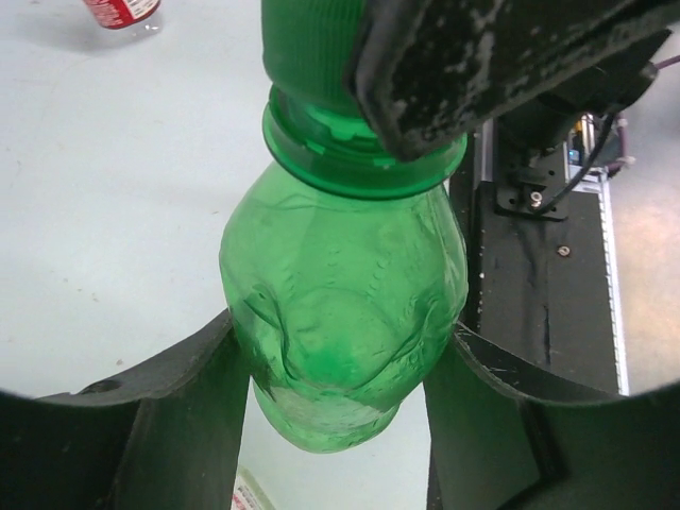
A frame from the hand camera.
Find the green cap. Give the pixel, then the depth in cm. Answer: x=313, y=53, 5.2 centimetres
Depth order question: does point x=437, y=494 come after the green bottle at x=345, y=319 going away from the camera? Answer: Yes.
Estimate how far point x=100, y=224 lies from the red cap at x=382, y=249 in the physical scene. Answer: Red cap not visible.
